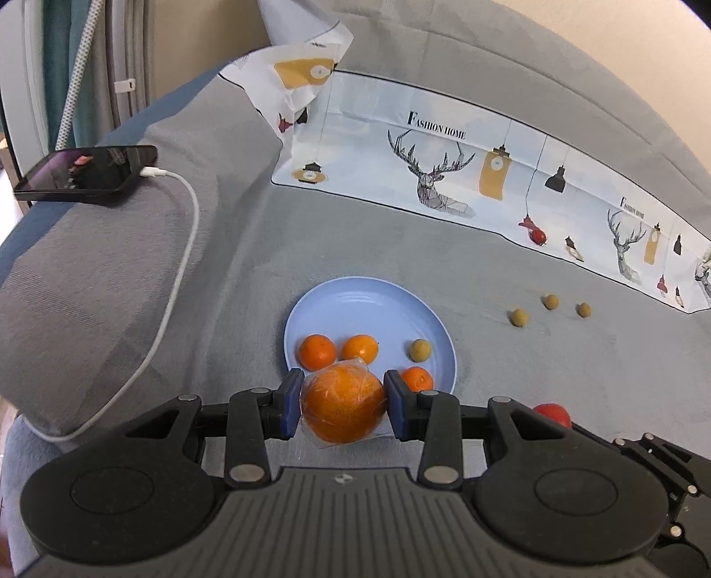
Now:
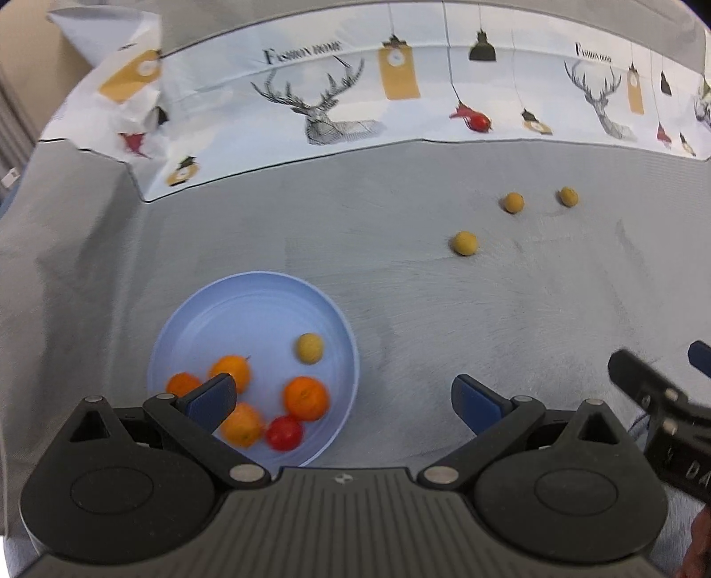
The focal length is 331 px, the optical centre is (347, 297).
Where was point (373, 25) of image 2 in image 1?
[494, 132]
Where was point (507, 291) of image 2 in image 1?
[538, 357]
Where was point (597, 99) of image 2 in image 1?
[621, 244]
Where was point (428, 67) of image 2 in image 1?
[515, 180]
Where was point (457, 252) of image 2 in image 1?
[512, 322]
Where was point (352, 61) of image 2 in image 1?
[466, 151]
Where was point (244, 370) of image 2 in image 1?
[375, 349]
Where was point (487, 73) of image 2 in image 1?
[553, 200]
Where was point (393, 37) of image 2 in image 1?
[503, 146]
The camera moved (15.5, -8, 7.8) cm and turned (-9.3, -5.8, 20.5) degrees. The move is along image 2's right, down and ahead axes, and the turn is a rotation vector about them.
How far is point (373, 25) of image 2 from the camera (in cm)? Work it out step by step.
Match in image 1: (494, 132)
Lens distortion: too large to triangulate
Depth ≈ 39.2 cm
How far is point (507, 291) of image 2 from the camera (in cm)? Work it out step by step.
Match in image 1: (538, 357)
Lens distortion: too large to triangulate
Depth ≈ 30.5 cm
